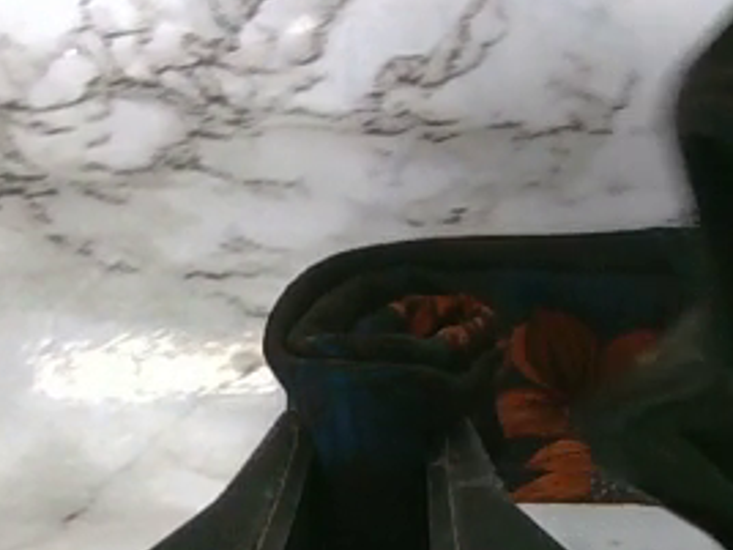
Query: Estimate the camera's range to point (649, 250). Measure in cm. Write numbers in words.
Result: Twenty centimetres.
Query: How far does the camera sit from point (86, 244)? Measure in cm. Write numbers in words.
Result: Twenty-two centimetres.
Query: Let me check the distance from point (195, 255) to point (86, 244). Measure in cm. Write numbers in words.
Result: Two centimetres.
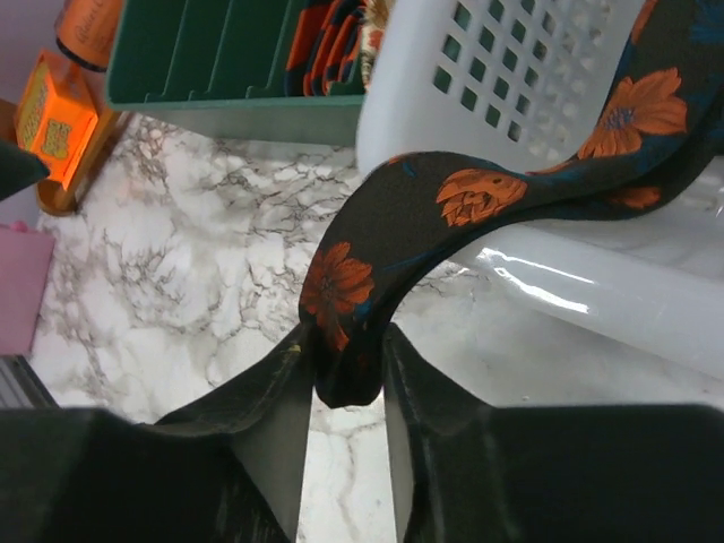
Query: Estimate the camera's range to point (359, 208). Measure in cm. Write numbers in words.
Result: Thirteen centimetres.
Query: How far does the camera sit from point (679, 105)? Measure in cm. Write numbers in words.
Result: Twelve centimetres.
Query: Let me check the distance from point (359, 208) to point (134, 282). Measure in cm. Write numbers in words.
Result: Forty centimetres.
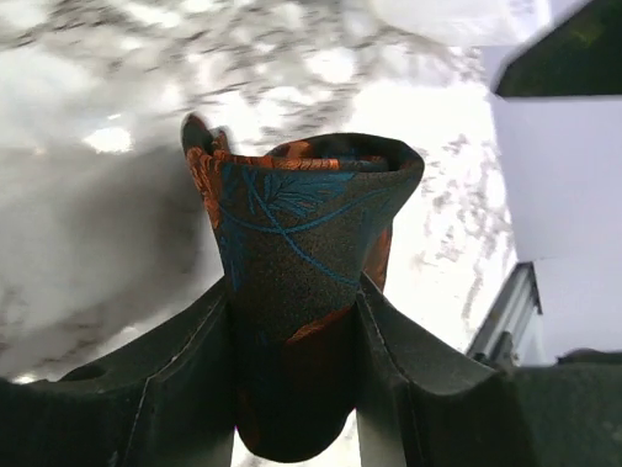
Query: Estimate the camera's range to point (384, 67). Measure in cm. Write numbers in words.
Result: Forty centimetres.
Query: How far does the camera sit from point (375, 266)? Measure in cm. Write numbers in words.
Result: Thirteen centimetres.
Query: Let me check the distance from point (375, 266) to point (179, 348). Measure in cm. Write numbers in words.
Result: Six centimetres.
